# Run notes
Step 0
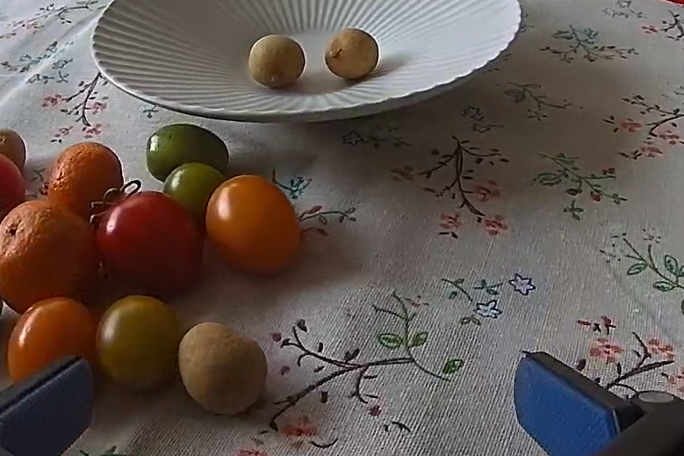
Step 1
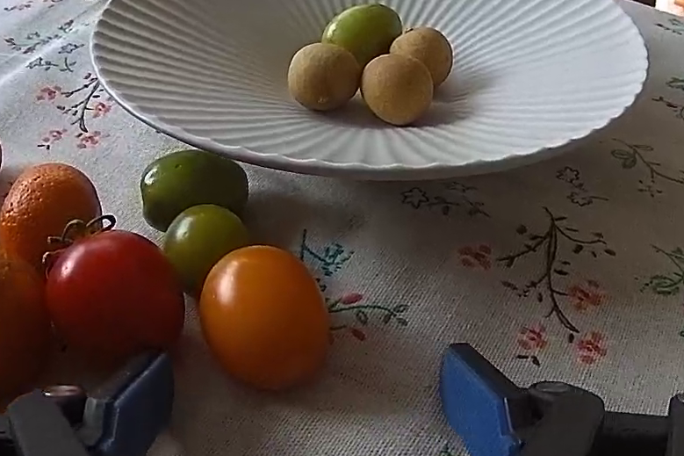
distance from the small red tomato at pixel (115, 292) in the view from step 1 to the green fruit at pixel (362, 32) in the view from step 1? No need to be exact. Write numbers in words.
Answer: Fifteen centimetres.
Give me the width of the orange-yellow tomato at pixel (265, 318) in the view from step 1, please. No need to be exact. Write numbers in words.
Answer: Three centimetres.
